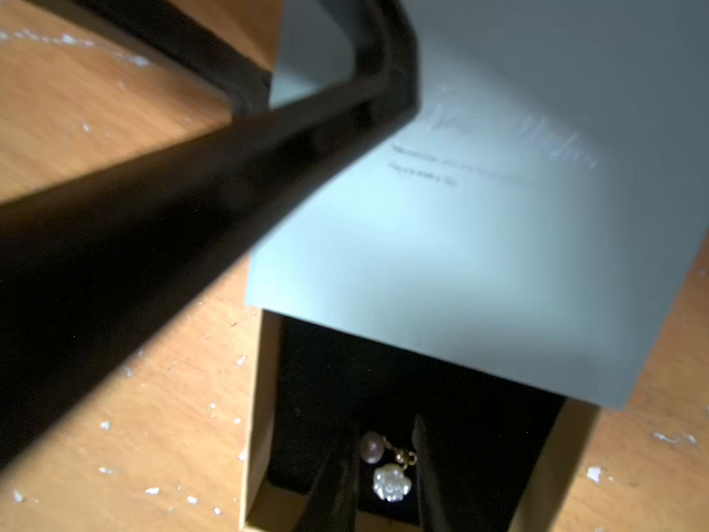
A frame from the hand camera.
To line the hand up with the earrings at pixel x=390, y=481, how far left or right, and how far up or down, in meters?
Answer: 0.004 m right, then 0.015 m down
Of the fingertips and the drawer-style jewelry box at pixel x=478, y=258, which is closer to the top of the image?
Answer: The drawer-style jewelry box at pixel x=478, y=258
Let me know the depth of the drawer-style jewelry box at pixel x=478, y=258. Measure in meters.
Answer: 0.064 m
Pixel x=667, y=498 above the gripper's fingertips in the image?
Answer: No
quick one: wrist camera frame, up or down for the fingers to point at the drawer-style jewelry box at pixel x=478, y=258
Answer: Up
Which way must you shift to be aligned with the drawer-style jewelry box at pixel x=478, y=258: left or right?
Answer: Right
